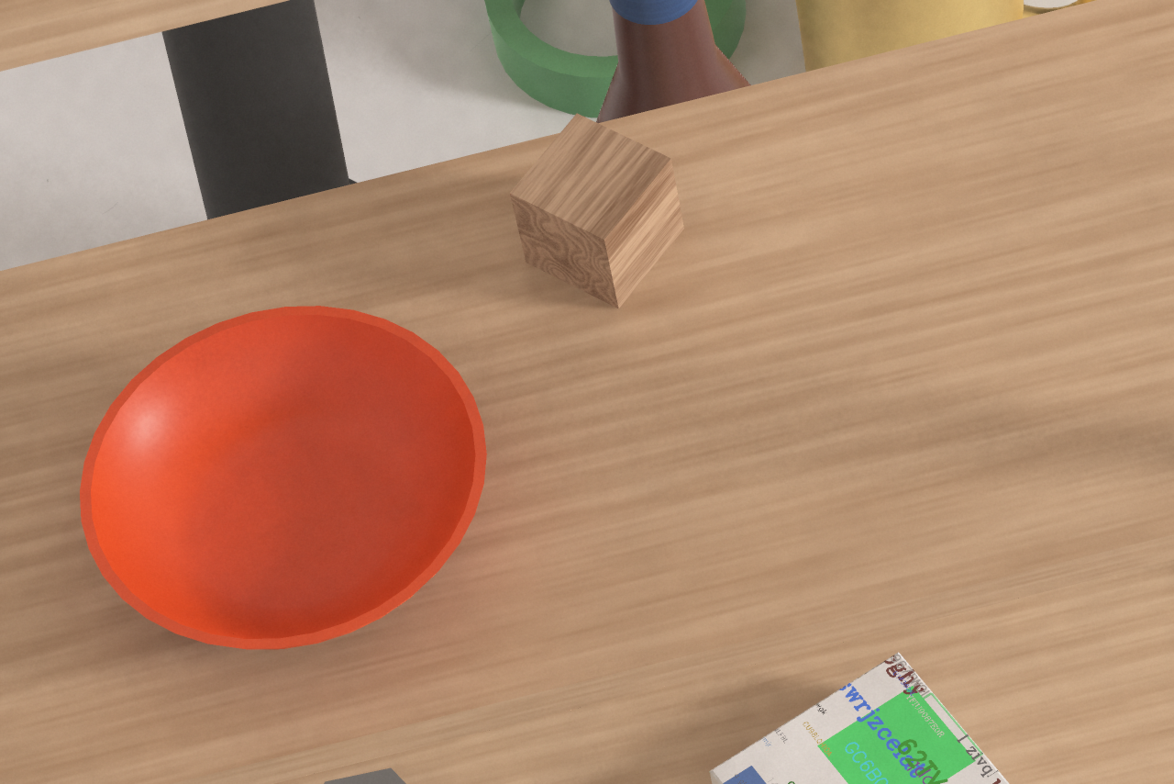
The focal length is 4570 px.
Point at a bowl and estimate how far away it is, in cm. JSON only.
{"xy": [282, 477], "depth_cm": 123.0}
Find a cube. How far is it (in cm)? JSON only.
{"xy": [597, 210], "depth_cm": 123.3}
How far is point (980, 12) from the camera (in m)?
1.611
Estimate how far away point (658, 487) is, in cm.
121.7
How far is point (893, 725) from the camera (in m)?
1.479
